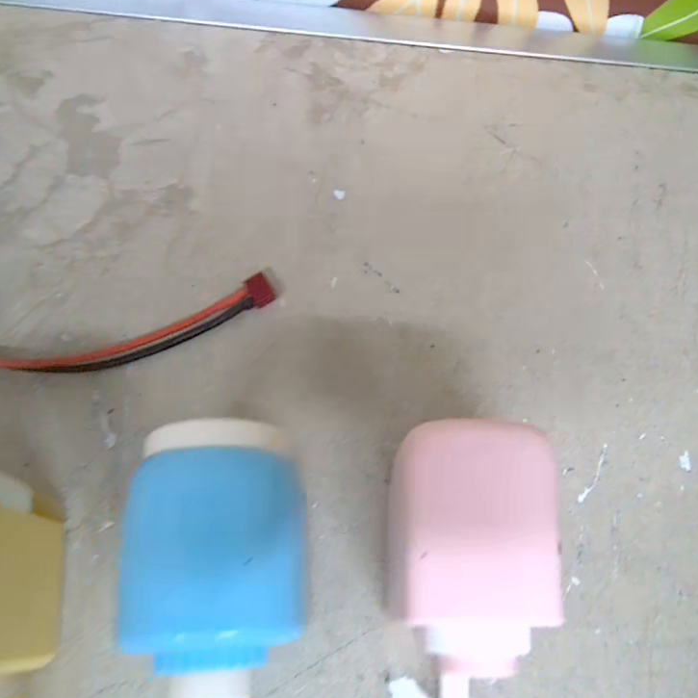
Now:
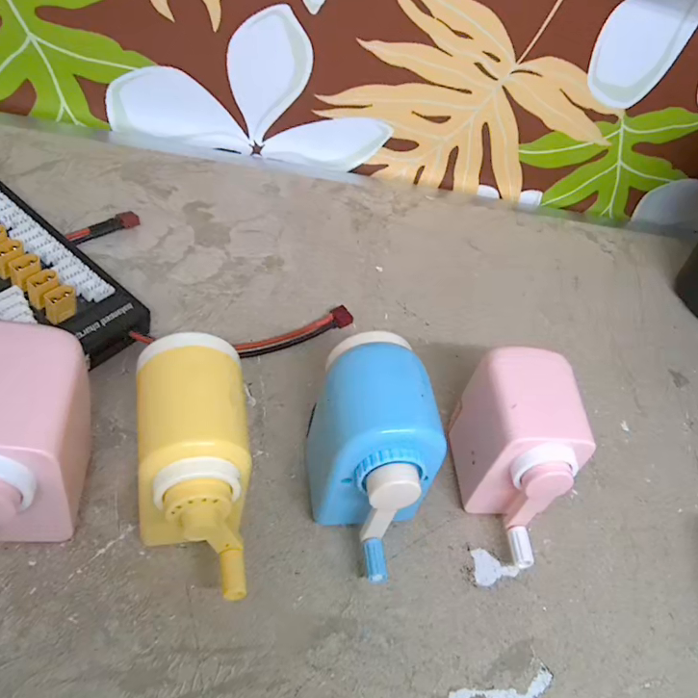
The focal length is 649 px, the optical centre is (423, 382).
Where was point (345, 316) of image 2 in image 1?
[264, 291]
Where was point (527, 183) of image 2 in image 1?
[617, 4]
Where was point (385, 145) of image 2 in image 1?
out of view
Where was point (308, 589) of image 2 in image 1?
out of view
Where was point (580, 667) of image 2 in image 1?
out of view
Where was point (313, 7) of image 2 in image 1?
out of view
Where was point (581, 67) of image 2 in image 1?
out of view
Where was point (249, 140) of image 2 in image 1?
out of view
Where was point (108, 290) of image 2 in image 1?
out of view
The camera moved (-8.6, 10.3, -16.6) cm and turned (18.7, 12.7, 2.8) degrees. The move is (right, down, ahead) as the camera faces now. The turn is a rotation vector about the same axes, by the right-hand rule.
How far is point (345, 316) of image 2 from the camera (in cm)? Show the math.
In image 1: (264, 291)
Lens distortion: small
Corrected for the turn = (264, 291) rotated by (-18.7, -12.7, -2.8) degrees = (97, 520)
Shift in x = 97 − 345 = -248 px
Pixels from centre = 97 − 423 = -326 px
Depth = (focal length × move right − pixels from centre × move ahead) ÷ shift = (649 × (-8.6) − (-326) × (-16.6)) ÷ (-248) = (-5581.4 − 5411.6) ÷ (-248) = -10993 ÷ (-248) = 44.3 cm
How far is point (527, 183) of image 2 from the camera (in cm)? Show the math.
In image 1: (617, 4)
Lens distortion: small, but non-square pixels can throw off triangulation
Depth by eye ≈ 63.4 cm
